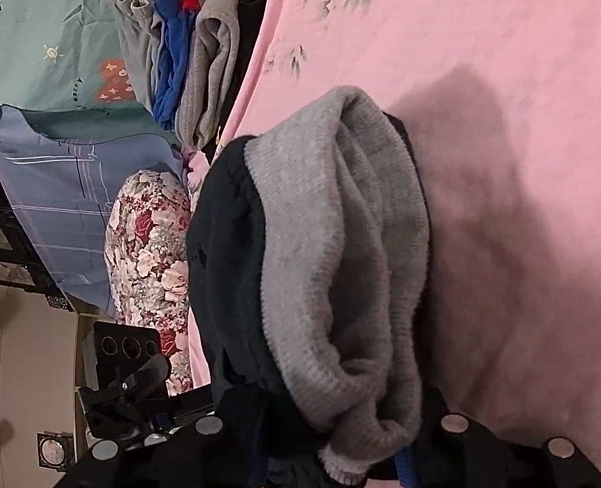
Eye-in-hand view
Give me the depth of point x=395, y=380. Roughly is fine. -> around 3in
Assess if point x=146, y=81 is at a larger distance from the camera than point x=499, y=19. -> yes
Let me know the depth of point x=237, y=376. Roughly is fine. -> around 4in
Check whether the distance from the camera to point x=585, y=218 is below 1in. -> no
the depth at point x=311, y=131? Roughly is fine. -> around 4in
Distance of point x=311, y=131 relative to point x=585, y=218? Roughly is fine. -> around 3in
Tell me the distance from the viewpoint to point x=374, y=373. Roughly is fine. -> around 3in
